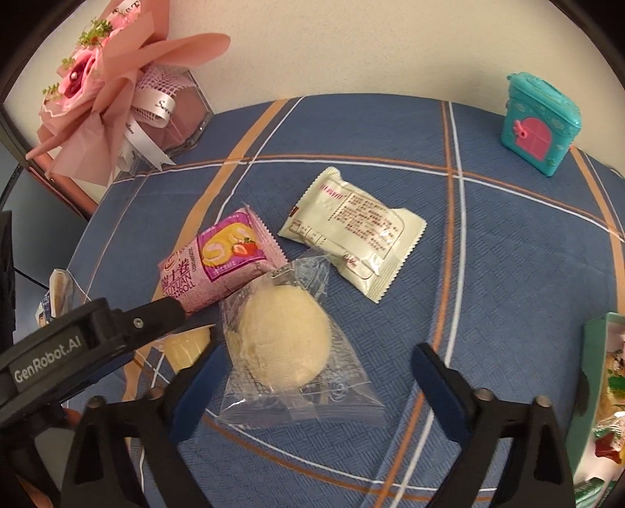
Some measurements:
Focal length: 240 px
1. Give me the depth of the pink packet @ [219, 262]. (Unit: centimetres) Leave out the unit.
14.3
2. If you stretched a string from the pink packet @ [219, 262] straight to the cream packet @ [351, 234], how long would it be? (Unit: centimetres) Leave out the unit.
8.5
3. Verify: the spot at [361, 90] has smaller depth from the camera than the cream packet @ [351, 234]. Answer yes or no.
no
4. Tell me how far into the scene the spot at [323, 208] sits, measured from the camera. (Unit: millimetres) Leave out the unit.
158
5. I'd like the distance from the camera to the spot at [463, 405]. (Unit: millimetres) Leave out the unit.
61
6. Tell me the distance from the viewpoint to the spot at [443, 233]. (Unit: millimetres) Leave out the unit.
148
